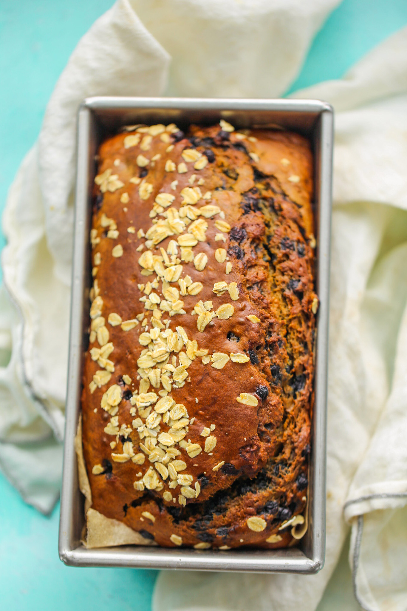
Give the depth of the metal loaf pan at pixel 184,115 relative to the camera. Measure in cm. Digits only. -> 43.6
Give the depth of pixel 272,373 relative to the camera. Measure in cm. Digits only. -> 40.6
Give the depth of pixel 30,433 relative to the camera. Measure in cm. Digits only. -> 48.9
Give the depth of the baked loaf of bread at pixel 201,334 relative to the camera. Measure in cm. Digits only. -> 39.8
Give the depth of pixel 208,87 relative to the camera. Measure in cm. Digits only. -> 48.0
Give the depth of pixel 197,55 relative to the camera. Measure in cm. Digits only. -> 47.1
